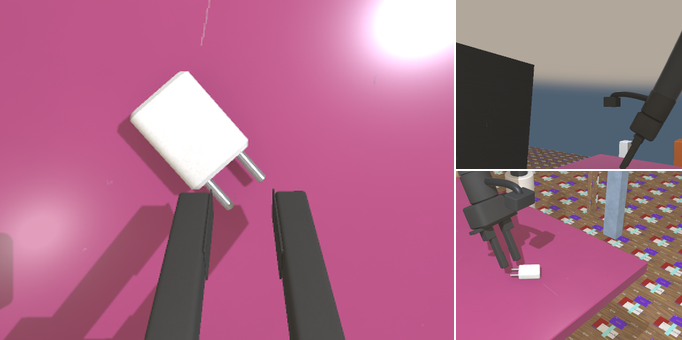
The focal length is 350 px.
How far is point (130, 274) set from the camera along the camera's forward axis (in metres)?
0.173

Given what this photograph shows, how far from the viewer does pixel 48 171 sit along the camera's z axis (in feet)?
0.544

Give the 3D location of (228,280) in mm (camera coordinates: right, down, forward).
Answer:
(1, 52, 174)

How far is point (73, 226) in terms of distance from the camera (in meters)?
0.170

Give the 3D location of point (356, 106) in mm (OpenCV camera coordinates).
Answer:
(63, -31, 163)

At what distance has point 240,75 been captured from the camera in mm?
161

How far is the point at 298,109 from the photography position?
16.3 cm

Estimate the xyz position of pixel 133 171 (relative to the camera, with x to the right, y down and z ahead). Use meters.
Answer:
(-0.043, 0.000, 0.166)

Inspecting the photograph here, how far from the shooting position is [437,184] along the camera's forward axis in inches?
6.64

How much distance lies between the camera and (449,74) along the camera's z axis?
0.530 ft

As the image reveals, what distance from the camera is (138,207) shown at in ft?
0.553

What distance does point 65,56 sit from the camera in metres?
0.159
